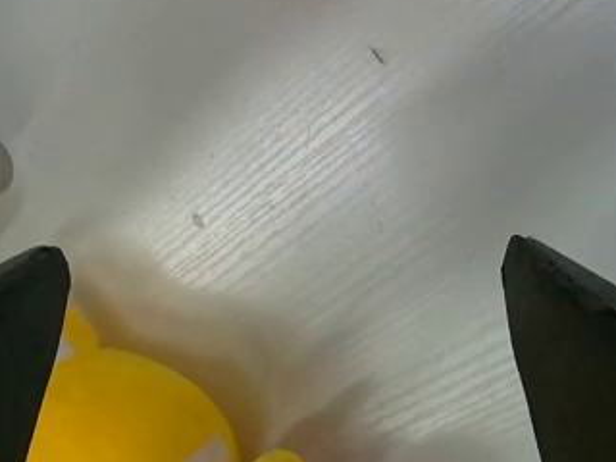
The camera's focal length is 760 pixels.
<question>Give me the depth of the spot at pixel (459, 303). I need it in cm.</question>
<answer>Approx. 26 cm.</answer>
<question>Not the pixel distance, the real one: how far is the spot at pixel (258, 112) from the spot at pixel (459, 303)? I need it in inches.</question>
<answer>Approx. 4 in.</answer>
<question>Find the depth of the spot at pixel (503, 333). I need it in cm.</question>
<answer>Approx. 26 cm.</answer>
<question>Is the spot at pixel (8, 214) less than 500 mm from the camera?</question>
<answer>Yes.</answer>
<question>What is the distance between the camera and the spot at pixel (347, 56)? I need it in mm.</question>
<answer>Approx. 253 mm.</answer>
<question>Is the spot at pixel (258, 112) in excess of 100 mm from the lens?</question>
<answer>Yes.</answer>
